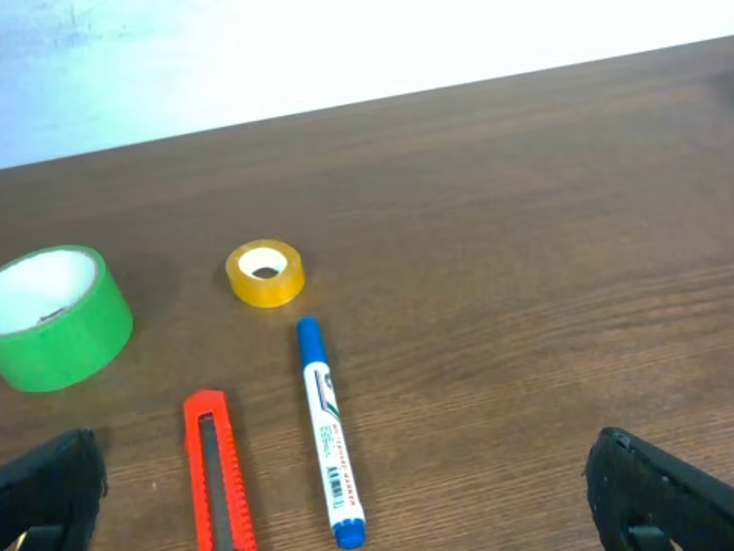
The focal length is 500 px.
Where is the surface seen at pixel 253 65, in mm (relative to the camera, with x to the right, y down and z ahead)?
(-129, -237, 555)

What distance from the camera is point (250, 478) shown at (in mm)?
252

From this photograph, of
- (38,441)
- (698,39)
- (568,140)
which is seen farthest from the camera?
(698,39)

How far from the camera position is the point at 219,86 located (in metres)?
0.56

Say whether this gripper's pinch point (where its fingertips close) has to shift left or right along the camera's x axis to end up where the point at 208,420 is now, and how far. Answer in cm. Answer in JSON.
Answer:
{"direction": "left", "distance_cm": 8.4}

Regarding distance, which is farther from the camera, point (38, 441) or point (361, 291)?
point (361, 291)

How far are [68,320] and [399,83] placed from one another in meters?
0.47

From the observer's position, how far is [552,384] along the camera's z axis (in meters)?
0.28

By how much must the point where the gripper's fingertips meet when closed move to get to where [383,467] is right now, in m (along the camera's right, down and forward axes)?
(0.012, 0.063, 0.156)

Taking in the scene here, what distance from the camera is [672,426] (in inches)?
10.08

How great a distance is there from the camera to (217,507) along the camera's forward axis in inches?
9.23

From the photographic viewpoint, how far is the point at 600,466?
0.09 metres

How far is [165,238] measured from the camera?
0.42 m

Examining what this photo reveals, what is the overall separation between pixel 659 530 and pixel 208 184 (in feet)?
1.55

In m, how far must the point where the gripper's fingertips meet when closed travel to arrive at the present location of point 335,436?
0.16

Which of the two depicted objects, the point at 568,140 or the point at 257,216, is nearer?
the point at 257,216

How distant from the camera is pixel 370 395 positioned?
284mm

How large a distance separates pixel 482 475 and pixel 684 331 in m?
0.16

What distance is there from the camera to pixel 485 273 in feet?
1.16

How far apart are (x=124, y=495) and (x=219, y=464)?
0.05 metres

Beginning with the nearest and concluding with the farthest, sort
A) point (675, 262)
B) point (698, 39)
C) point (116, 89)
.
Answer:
point (675, 262)
point (116, 89)
point (698, 39)

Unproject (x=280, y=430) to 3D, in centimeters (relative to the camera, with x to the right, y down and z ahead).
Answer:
(-4.8, 8.5, 27.1)

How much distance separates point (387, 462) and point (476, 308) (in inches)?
4.82

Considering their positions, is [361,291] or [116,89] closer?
[361,291]

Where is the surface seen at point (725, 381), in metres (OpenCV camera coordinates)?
(0.194, 0.058, 0.273)

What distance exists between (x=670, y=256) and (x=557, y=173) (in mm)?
128

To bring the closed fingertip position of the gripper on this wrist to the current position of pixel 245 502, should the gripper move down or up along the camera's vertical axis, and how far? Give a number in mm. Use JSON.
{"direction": "down", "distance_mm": 75}
